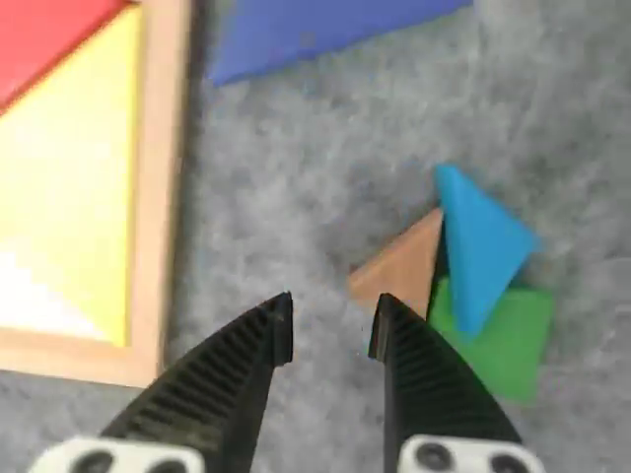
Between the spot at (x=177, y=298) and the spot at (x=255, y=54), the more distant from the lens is the spot at (x=177, y=298).
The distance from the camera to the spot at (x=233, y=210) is 5.0 inches.
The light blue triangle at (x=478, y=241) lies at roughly 4.8 inches from the camera.
